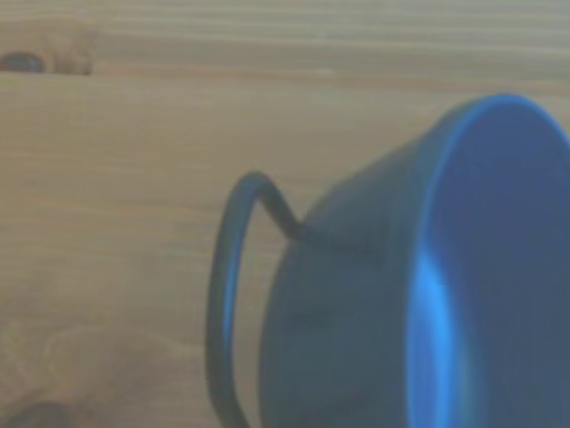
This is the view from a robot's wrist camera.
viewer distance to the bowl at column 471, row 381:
0.271 metres.
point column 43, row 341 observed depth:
0.294 metres.
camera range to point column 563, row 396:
0.261 metres.
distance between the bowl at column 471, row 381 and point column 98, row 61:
0.173 metres.
